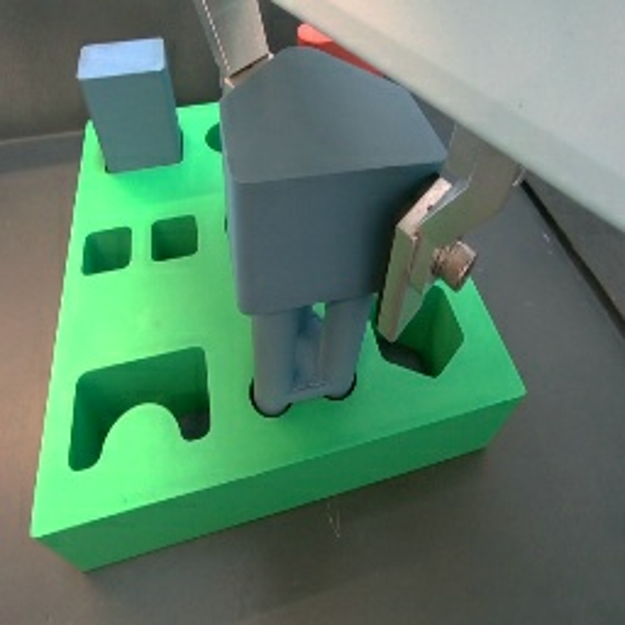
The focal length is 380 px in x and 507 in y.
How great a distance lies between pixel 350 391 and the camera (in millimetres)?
192

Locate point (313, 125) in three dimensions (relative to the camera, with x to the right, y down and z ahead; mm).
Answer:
(3, -46, 124)

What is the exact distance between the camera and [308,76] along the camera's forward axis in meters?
0.141

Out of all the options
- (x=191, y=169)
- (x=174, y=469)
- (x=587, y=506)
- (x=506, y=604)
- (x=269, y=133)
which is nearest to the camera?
(x=269, y=133)

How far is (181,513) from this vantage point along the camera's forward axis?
0.173 m

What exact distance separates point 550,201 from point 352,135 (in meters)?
0.280

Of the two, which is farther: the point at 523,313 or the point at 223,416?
the point at 523,313

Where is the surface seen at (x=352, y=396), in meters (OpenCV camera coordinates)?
(0.023, 0.031, 0.185)

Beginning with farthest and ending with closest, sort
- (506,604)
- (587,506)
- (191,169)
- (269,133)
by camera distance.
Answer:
(191,169), (587,506), (506,604), (269,133)

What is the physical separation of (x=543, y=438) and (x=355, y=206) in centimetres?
19.1

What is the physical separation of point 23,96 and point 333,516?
0.378 meters

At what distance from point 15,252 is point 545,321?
397 millimetres

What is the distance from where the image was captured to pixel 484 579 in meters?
0.194

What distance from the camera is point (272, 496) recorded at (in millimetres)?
187

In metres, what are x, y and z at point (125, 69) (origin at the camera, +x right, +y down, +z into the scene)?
(-0.107, -0.109, 0.225)

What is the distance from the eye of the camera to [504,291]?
0.286 metres

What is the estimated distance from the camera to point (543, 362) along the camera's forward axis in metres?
0.258

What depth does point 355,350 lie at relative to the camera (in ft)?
0.589

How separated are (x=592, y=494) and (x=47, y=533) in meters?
0.276

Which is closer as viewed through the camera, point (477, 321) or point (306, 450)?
point (306, 450)

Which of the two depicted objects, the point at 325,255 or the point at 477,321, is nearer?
the point at 325,255

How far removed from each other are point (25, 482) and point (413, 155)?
0.769 feet

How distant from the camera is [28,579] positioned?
0.187 m
